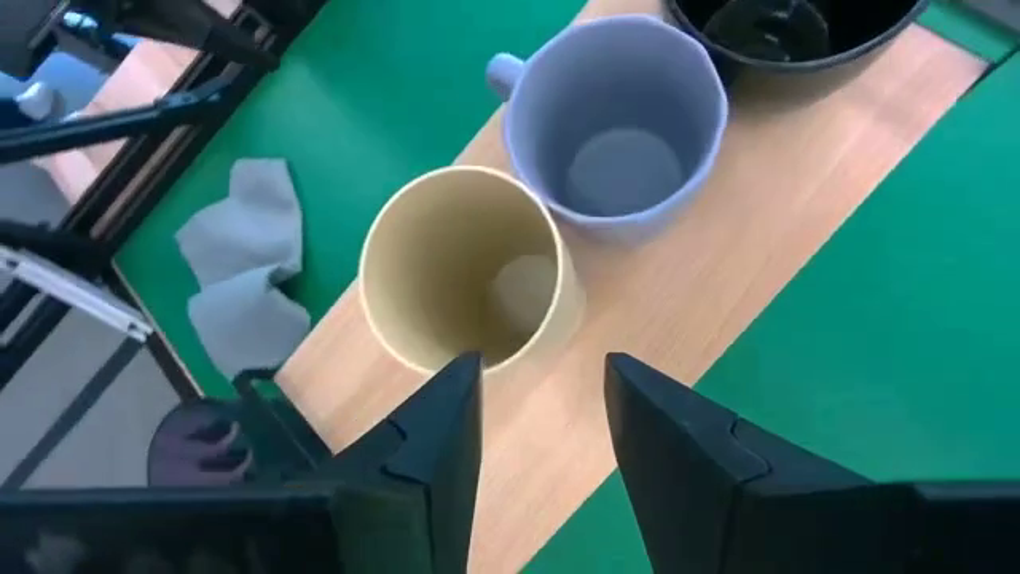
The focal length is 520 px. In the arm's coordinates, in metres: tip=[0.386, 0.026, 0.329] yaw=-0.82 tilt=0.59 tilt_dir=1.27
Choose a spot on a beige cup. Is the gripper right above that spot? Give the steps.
Beige cup: at (469, 278)
Where the gripper would land: (652, 367)
Gap right in the picture ≈ -0.083 m
Gap up in the picture ≈ 0.049 m
Picture right, in the arm's axes = (cos(yaw), sin(yaw)) = (cos(-0.82), sin(-0.82)) = (0.682, -0.731)
Picture up, in the arm's axes = (-sin(yaw), cos(yaw)) = (0.731, 0.682)
Move = gap right · picture right + gap up · picture up = -0.083 · (0.682, -0.731) + 0.049 · (0.731, 0.682) = (-0.021, 0.094) m
Target = tip + move = (0.386, 0.026) + (-0.021, 0.094) = (0.365, 0.120) m
Distance to move = √((-0.021)² + 0.094²) = 0.096 m
Lined up (within 0.02 m)? 0.096 ≥ 0.02, so no
